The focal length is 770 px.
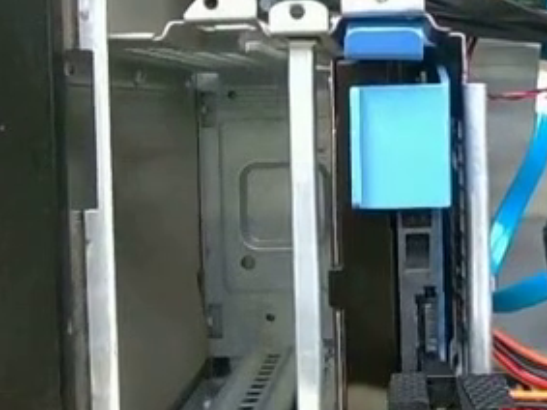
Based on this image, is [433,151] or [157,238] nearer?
[433,151]

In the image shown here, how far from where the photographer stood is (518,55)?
25.1 cm

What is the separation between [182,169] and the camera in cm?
30.1

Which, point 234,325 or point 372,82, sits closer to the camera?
point 372,82

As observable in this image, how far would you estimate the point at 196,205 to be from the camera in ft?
1.052

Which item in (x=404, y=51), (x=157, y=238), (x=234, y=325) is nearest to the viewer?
(x=404, y=51)

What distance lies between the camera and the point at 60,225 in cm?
15.7

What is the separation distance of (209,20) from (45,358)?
0.074 meters

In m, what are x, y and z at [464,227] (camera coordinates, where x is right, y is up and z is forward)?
(0.043, -0.005, 0.170)

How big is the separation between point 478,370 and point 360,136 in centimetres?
5.9

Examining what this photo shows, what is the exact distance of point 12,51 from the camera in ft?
0.502

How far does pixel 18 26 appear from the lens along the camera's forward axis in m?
0.152

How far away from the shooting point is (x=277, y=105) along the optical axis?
0.318 metres

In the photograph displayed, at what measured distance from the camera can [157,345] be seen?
0.836ft

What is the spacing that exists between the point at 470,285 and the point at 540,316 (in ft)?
0.525

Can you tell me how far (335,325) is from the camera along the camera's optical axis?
0.563 ft

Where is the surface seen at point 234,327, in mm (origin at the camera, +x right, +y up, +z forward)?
(-15, -50, 332)

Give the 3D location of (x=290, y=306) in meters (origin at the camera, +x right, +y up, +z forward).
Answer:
(0.008, -0.041, 0.327)

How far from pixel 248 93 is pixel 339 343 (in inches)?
6.58

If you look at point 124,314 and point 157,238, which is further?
point 157,238

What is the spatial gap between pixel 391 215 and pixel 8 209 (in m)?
0.076

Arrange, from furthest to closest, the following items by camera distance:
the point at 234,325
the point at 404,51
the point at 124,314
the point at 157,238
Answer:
the point at 234,325 > the point at 157,238 > the point at 124,314 > the point at 404,51

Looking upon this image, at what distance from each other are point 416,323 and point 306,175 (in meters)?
0.040
